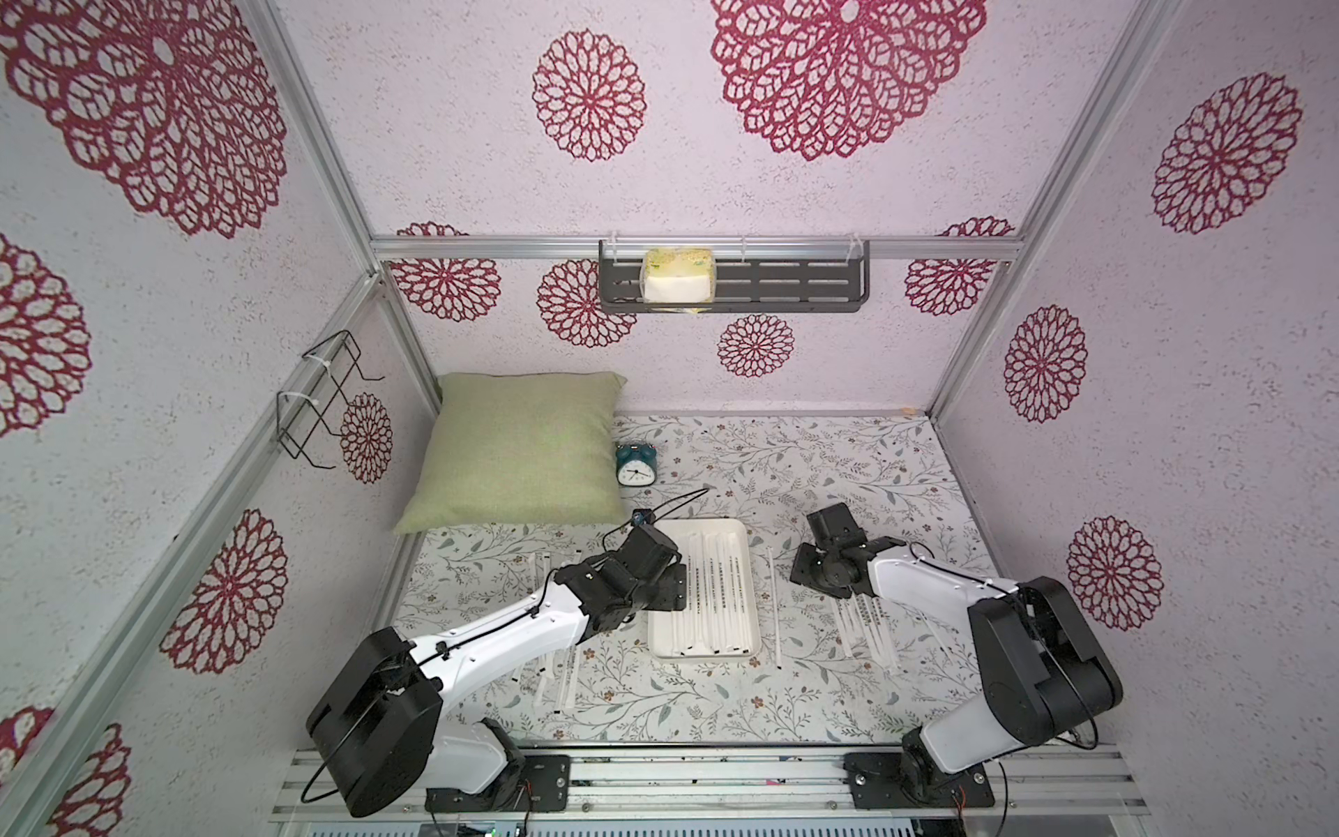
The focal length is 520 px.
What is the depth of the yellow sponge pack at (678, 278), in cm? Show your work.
Endpoints: (678, 245), (678, 311)
True size ≈ 11.4 cm
Size in pixels = 311 - 245 = 66 px
Distance = focal length * true size / size in pixels = 520 * 11.4 / 66 = 89.8 cm
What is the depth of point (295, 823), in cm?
72.9
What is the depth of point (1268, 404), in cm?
58.7
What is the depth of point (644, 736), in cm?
79.9
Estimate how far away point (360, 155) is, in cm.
84.5
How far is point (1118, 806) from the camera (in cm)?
74.2
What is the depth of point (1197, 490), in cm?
66.5
